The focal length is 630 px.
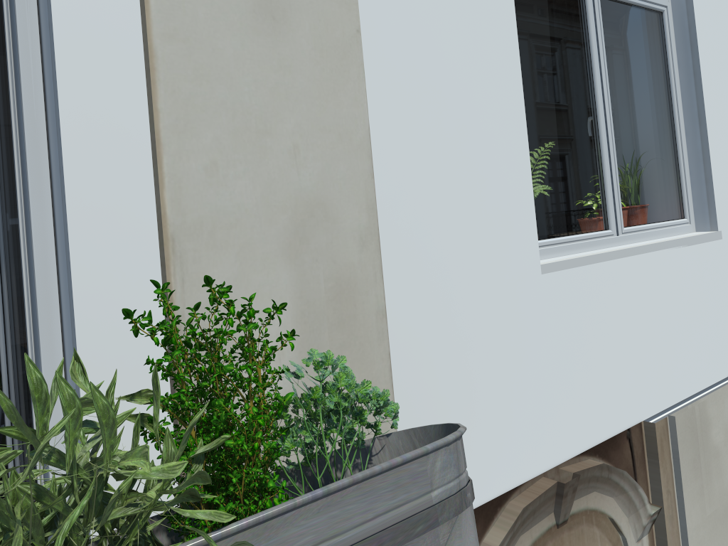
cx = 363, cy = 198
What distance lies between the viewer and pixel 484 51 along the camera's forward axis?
7.67 feet

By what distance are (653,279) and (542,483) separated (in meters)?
1.17

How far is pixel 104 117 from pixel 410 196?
975mm

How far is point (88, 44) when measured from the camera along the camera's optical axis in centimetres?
147

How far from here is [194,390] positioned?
1.97ft

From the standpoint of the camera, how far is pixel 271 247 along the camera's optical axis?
1.62 meters

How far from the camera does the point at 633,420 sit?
275 cm

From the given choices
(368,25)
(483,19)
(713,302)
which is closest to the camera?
(368,25)

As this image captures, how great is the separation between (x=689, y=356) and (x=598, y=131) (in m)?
1.21

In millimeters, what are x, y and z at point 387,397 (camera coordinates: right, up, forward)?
(25, -217, 683)

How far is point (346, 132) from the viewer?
1800 millimetres

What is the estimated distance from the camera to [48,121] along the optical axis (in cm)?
151

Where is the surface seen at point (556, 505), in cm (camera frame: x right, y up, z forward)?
(71, -113, 230)

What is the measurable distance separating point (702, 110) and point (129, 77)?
122 inches

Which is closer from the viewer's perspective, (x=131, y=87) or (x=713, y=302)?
(x=131, y=87)

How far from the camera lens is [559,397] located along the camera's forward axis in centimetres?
244

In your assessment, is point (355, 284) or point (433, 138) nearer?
point (355, 284)

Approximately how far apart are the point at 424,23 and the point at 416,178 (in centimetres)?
54

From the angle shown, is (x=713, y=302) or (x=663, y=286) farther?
(x=713, y=302)

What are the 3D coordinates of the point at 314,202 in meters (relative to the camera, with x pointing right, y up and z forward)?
(-0.14, -0.01, 1.71)

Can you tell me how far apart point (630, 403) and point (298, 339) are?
1.80 metres

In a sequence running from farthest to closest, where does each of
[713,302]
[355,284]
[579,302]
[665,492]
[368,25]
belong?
[713,302]
[665,492]
[579,302]
[368,25]
[355,284]

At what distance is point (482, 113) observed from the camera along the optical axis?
2.30 meters
